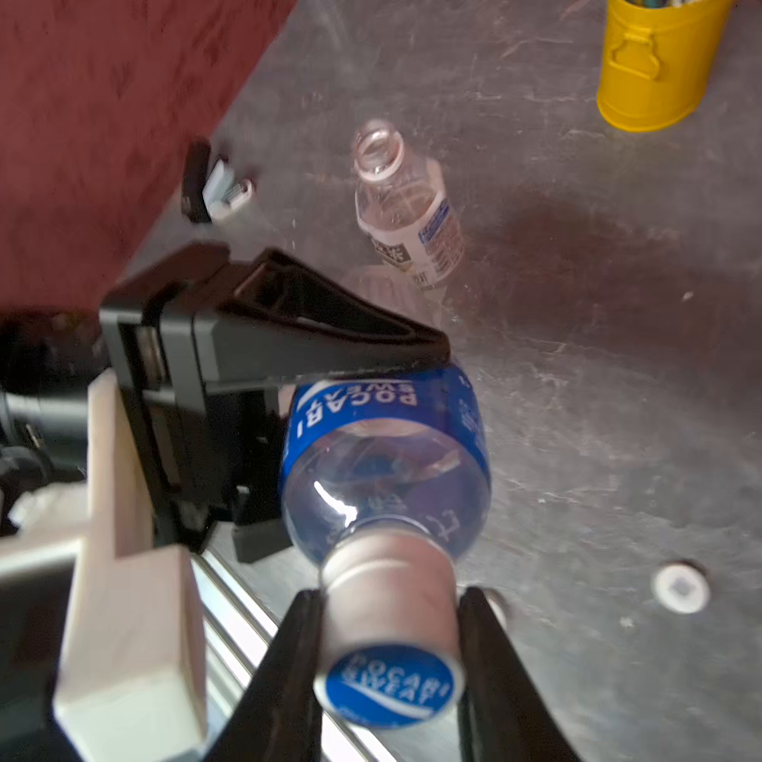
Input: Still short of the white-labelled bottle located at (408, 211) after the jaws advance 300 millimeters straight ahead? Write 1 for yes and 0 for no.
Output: 0
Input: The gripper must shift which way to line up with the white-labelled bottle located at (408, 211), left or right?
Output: Going by the photo, right.
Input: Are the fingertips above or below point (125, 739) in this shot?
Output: In the shot, the fingertips are above point (125, 739).
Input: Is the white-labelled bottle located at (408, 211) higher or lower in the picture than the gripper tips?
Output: The white-labelled bottle located at (408, 211) is higher in the picture.
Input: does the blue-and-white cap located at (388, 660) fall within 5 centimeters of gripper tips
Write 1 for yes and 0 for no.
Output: 1
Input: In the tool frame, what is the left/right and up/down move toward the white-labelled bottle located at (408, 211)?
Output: It's 11 millimeters to the right and 53 millimeters up.
